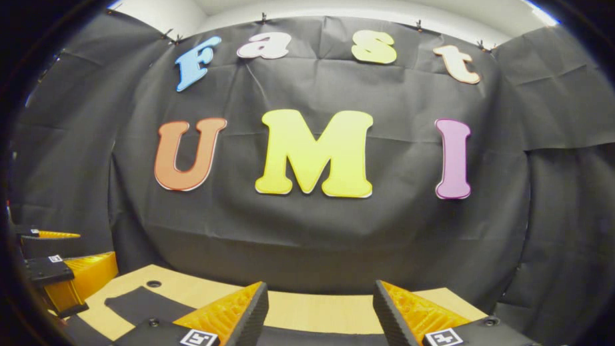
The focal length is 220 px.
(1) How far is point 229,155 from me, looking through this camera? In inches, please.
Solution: about 28.4 in
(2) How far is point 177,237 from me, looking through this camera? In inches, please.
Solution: about 25.7 in
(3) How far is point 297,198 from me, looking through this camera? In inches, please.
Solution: about 27.0 in
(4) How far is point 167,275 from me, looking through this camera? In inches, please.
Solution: about 22.9 in
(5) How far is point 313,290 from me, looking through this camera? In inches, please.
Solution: about 24.6 in
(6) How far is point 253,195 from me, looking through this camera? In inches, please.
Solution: about 27.2 in
